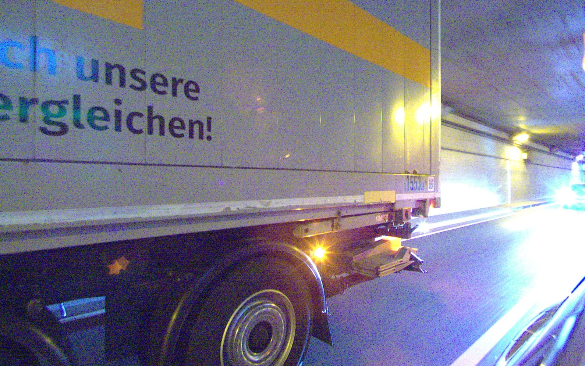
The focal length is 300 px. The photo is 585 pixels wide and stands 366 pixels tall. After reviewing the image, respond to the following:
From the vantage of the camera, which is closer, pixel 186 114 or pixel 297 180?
pixel 186 114

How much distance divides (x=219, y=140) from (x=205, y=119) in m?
0.13

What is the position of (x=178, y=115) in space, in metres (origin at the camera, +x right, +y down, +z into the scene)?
(-0.54, -0.30, 1.48)

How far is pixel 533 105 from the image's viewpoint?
12.9 meters

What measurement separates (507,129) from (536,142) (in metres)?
7.17

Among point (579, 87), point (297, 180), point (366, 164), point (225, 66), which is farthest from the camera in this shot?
point (579, 87)

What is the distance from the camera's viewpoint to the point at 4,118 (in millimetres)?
1106

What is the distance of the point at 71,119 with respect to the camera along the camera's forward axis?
130 centimetres

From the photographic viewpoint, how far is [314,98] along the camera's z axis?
2.02 meters

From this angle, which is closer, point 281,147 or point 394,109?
point 281,147

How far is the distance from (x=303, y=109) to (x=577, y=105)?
16794 mm

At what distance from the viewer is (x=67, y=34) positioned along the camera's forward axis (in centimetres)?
118

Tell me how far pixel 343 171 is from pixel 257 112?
0.95 metres

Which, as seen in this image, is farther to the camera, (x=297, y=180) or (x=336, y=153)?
(x=336, y=153)

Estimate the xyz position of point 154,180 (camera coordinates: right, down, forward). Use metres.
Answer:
(-0.61, 0.00, 1.39)

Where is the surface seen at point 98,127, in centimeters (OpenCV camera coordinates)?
(-82, -22, 130)

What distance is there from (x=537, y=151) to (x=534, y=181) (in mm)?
2453

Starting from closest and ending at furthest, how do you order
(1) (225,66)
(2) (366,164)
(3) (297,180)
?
1. (1) (225,66)
2. (3) (297,180)
3. (2) (366,164)

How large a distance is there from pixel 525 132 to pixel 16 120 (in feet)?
78.5

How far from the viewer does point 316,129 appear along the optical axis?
2.21 m

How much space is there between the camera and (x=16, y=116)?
1.16 metres

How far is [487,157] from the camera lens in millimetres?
16130

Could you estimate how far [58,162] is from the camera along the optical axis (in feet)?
3.88
